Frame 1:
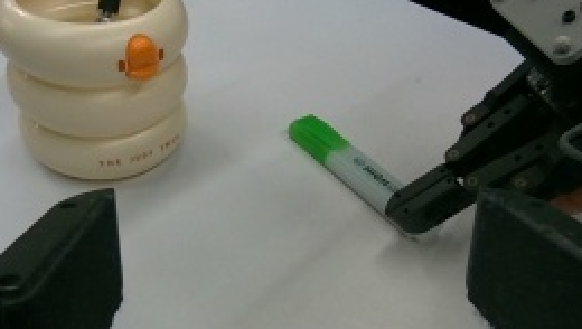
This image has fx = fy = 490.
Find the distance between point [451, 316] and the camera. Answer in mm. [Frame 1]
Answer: 253 mm
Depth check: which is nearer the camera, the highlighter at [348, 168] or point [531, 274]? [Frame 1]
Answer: point [531, 274]
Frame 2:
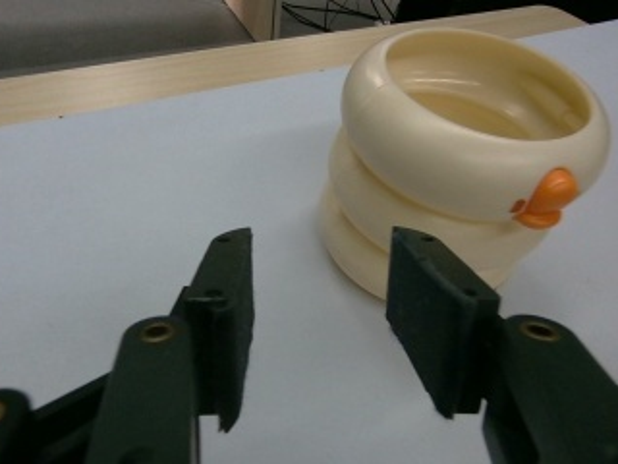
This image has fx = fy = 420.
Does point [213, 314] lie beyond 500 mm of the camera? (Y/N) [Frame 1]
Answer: N
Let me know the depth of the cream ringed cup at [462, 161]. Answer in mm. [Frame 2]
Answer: 145 mm
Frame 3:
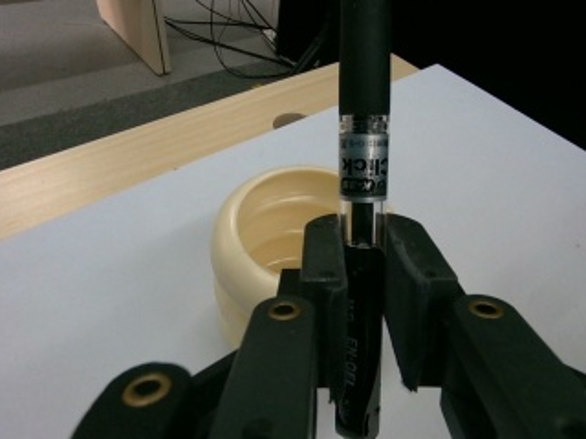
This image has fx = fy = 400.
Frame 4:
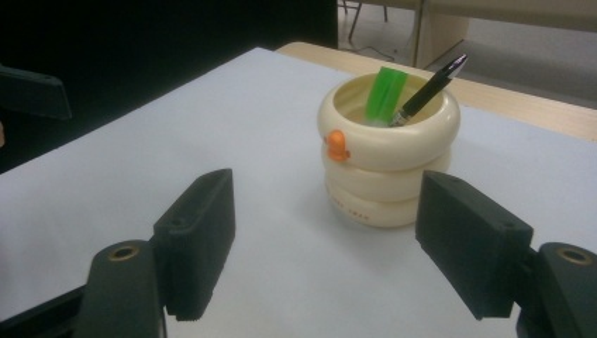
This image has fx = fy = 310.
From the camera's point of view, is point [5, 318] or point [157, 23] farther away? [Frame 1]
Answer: point [157, 23]
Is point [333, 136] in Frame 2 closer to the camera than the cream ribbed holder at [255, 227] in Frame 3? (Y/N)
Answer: N
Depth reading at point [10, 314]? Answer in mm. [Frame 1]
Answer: 60 mm
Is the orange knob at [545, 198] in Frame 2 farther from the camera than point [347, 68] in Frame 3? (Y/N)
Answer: Y
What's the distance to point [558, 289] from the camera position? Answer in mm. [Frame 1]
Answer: 79 mm
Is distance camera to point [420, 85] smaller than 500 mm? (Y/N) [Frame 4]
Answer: Y
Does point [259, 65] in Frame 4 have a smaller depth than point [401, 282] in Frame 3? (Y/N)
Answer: N
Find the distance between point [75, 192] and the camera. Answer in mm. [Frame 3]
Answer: 357 mm
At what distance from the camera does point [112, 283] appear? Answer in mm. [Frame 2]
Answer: 197 mm
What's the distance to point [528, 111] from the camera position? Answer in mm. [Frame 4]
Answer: 377 mm
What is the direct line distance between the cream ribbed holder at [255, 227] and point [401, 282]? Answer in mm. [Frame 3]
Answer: 155 mm
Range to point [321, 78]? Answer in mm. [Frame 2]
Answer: 344 mm
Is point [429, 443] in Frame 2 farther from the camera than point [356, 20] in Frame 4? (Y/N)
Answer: N
